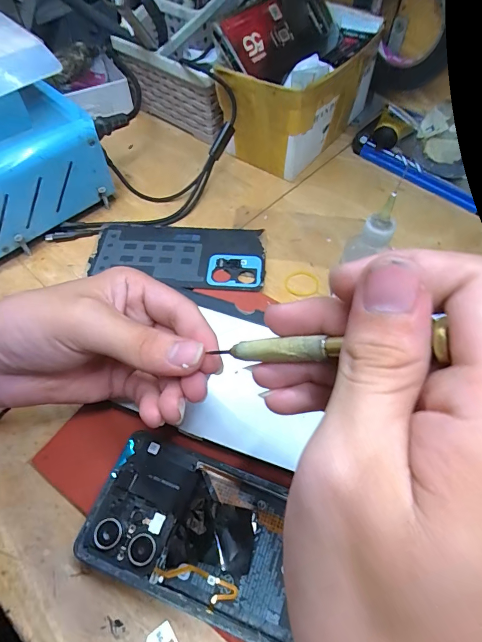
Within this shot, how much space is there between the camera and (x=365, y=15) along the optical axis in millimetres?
386

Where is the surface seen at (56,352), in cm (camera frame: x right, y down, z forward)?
(-9.1, 1.6, 18.0)

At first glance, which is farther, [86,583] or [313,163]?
[313,163]

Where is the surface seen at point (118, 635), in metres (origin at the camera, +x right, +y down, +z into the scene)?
(-0.066, 0.170, 0.196)

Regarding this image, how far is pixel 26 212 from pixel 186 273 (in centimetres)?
14.8

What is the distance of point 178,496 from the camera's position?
21.9 cm

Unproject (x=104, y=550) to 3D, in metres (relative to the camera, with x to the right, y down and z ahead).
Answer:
(-0.076, 0.127, 0.201)

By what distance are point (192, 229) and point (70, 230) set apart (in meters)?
0.117

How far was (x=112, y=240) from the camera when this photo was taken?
1.123 feet

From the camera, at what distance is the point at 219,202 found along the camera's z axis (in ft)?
1.224

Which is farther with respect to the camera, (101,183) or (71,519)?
(101,183)

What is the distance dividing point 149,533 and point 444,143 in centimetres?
41.4

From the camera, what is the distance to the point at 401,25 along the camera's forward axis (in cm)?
38.8

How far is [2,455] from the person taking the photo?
0.246 metres

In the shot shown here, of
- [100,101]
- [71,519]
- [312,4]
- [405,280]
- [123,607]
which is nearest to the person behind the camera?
[405,280]

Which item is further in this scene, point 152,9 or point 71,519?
point 152,9

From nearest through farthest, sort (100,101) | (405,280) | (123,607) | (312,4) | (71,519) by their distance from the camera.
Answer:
(405,280) → (123,607) → (71,519) → (312,4) → (100,101)

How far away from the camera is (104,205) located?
369 millimetres

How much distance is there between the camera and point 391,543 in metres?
0.078

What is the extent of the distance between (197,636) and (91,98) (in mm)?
507

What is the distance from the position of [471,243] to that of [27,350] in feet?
1.232

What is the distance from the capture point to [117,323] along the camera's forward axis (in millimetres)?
179

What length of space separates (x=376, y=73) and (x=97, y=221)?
1.192 feet
